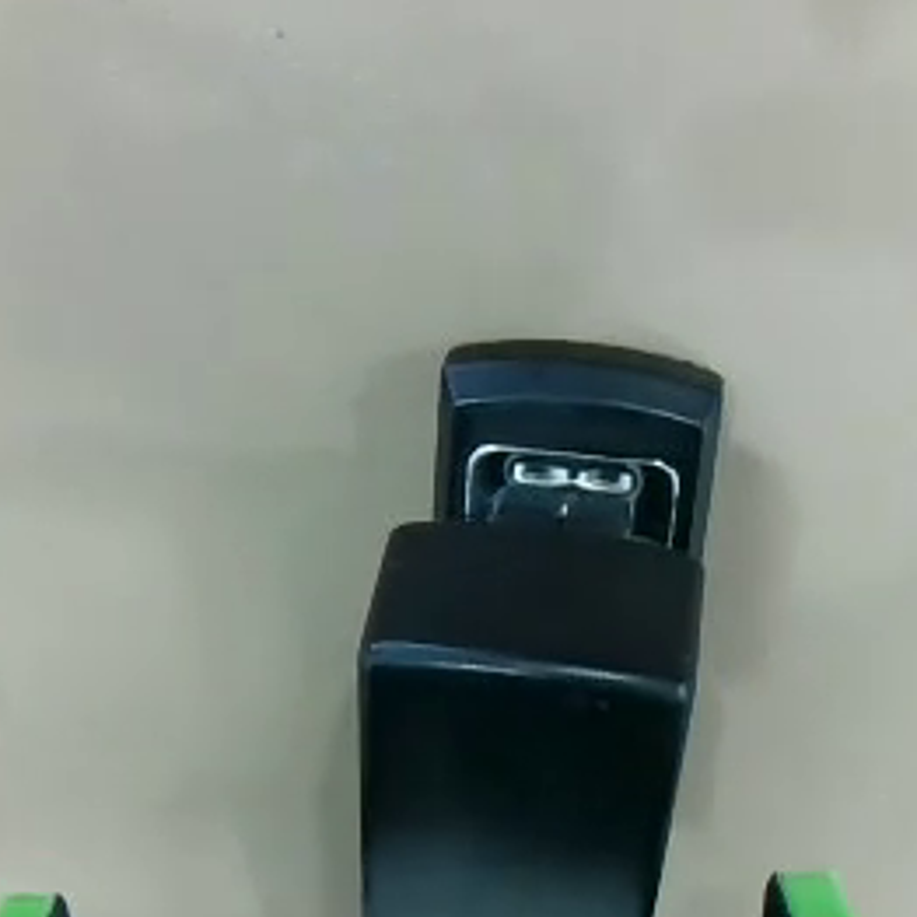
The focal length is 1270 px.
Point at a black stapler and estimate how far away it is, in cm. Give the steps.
Pixel: (530, 855)
Opposite edges: (363, 767), (671, 811)
Apparent size = sqrt((671 - 363)**2 + (811 - 767)**2) = 311 px
Actual size ~ 2.6 cm
Depth = focal length * actual size / apparent size = 1270 * 2.6 / 311 = 10.6 cm
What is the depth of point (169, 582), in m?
0.17
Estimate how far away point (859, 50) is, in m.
0.13
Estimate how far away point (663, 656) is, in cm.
10.0
